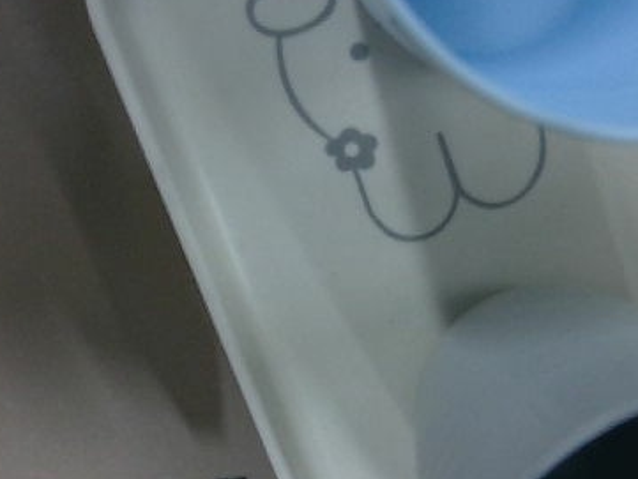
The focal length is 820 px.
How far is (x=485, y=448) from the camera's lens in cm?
15.0

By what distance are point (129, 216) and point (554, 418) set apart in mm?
96

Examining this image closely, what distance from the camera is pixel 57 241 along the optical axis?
0.585 ft

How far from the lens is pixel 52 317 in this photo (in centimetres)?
18.1

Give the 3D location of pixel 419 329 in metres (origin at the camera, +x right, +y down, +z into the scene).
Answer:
(0.023, 0.020, 0.187)

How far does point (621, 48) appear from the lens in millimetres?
140

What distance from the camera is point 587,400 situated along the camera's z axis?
160 mm

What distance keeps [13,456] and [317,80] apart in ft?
0.36

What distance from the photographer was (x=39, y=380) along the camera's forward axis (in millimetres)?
184

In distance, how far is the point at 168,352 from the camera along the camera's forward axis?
18.5cm

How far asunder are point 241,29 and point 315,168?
34 millimetres

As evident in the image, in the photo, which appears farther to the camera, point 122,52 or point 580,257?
point 580,257

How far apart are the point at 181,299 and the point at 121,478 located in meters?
0.04

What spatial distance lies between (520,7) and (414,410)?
0.301 ft

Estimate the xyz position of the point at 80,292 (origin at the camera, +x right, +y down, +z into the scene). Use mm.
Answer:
(-53, 12, 181)

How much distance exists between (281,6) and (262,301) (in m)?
0.06

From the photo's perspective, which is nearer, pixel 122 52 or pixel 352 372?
pixel 122 52

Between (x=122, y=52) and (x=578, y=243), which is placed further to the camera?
(x=578, y=243)

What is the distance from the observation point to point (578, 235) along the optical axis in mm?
186

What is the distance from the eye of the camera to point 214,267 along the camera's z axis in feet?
0.59

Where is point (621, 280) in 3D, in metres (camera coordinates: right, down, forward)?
(0.069, 0.009, 0.189)
